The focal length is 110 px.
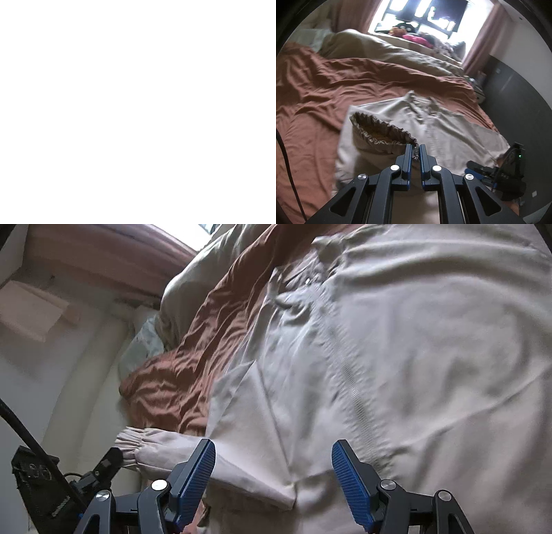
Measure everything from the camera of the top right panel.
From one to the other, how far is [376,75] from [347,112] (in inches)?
11.64

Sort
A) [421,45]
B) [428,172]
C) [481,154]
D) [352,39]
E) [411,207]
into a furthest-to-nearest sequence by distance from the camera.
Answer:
[421,45]
[352,39]
[481,154]
[411,207]
[428,172]

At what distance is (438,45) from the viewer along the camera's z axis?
4.111 ft

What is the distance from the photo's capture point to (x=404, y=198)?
20.2 centimetres

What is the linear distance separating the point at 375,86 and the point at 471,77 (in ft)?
5.01

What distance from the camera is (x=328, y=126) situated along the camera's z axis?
0.843ft

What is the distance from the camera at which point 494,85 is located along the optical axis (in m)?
1.29

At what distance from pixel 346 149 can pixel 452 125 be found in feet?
1.41

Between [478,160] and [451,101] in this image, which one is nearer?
[478,160]

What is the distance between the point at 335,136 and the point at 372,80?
35.7 cm

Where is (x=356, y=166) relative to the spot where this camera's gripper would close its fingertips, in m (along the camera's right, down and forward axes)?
(-0.138, 0.076, 0.078)

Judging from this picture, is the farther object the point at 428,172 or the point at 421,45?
the point at 421,45

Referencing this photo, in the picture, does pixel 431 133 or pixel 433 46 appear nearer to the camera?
pixel 431 133

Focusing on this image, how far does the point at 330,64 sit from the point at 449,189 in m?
0.70

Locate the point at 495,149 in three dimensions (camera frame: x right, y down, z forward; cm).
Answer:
(48.4, 17.8, 48.2)

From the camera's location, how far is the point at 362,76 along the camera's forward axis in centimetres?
48.2

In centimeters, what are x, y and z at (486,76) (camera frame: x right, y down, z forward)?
(125.3, -75.1, 142.1)

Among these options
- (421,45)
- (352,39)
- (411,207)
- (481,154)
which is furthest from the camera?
(421,45)

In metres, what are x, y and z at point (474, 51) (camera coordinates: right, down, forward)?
(0.890, -1.014, 1.155)

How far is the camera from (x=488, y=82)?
4.594 ft

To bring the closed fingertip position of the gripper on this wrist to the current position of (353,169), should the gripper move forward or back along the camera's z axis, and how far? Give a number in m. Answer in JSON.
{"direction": "forward", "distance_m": 0.067}

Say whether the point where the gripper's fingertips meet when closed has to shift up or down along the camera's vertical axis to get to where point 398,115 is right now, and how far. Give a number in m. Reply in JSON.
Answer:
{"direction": "up", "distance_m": 0.050}

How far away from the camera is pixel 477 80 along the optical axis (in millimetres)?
1416

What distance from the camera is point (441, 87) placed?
2.190ft

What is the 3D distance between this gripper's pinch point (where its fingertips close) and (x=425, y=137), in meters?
0.23

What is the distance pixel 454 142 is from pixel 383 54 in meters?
0.79

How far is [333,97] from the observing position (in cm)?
33.9
